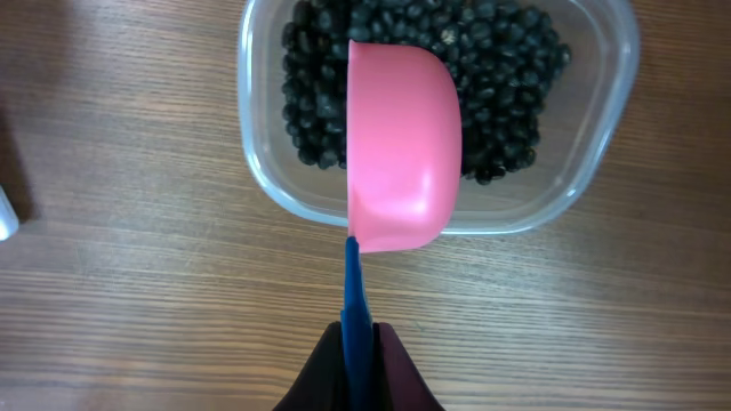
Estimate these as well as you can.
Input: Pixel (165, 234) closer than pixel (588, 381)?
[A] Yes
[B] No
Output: [A] Yes
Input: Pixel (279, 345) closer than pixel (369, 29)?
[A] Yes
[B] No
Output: [B] No
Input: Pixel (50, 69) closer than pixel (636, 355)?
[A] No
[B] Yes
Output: [B] Yes
